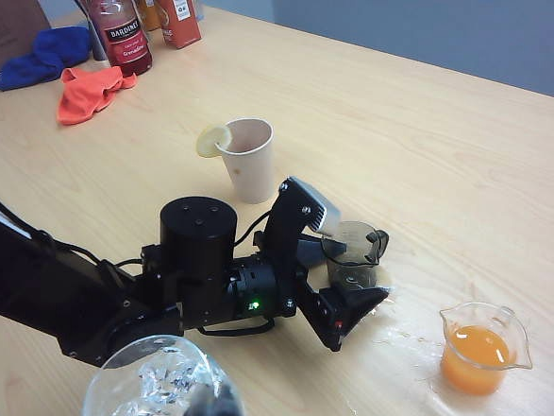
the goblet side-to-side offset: Left 5 cm.
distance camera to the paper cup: 51 cm.
